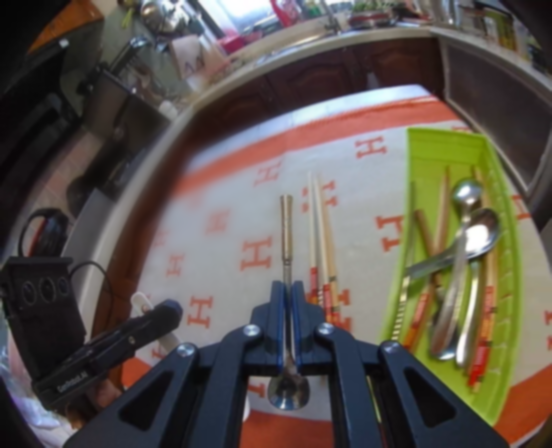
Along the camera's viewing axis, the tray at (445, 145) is nineteen centimetres out.
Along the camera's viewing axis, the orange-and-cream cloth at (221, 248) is thirty centimetres out.
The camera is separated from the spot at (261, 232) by twenty-eight centimetres.
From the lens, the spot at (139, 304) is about eleven centimetres away.
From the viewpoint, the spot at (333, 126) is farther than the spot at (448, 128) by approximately eleven centimetres.
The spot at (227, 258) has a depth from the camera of twenty-nine centimetres.
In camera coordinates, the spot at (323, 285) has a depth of twenty centimetres.
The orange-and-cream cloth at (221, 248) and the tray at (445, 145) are thirty-four centimetres apart.
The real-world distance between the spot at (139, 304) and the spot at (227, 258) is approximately seventeen centimetres.
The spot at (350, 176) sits twenty-seven centimetres from the camera.
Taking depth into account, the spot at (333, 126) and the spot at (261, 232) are twenty-four centimetres apart.
